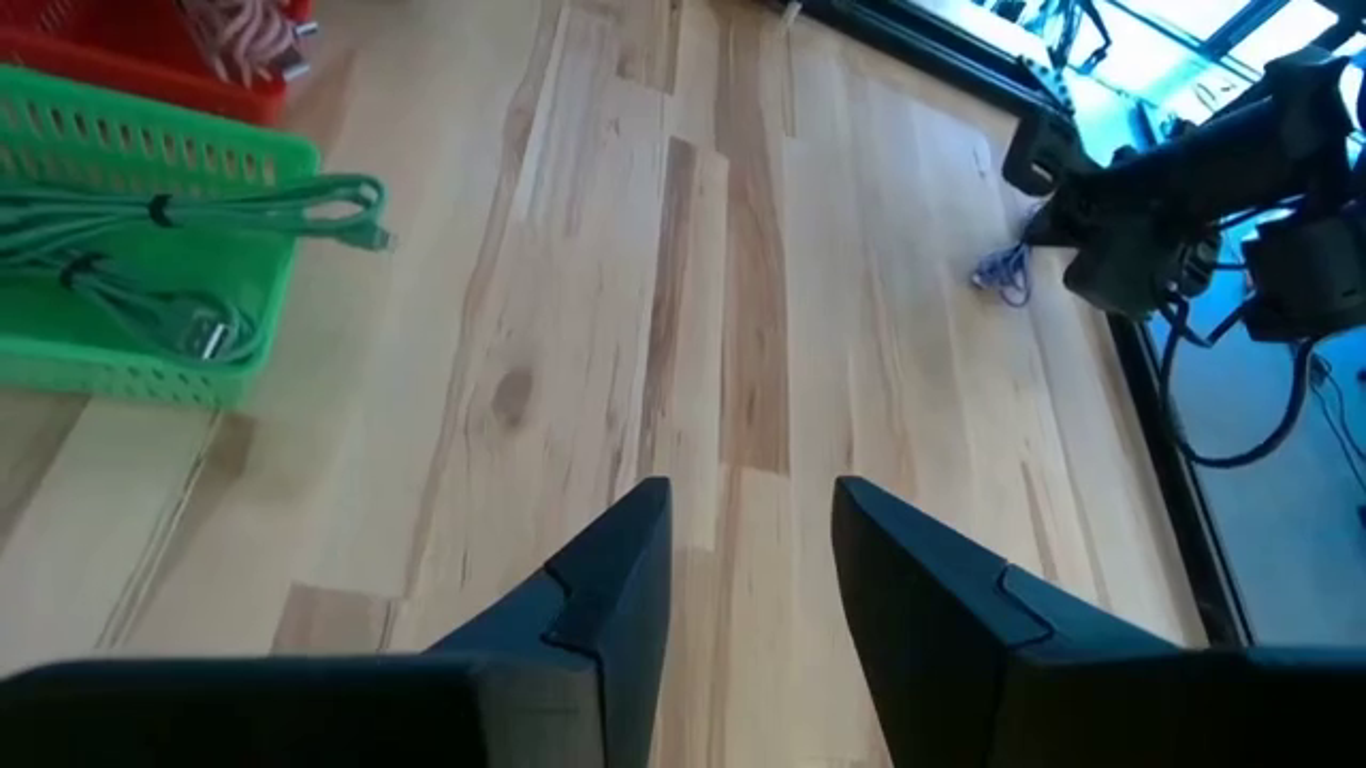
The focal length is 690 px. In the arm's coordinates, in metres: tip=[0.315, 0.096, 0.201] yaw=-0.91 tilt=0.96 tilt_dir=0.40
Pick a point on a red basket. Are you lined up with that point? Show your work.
Red basket: at (58, 43)
Where the gripper would land if lowered vertically: (533, 690)
Error right in the picture ≈ -0.217 m
Error up in the picture ≈ 0.200 m
Picture right, in the arm's axes = (cos(yaw), sin(yaw)) = (cos(-0.91), sin(-0.91)) = (0.614, -0.790)
Picture up, in the arm's axes = (-sin(yaw), cos(yaw)) = (0.790, 0.614)
Move = error right · picture right + error up · picture up = -0.217 · (0.614, -0.790) + 0.200 · (0.790, 0.614) = (0.025, 0.294) m
Target = tip + move = (0.315, 0.096) + (0.025, 0.294) = (0.340, 0.390) m
Distance to move = √(0.025² + 0.294²) = 0.295 m
Lined up (within 0.02 m)? 0.295 ≥ 0.02, so no
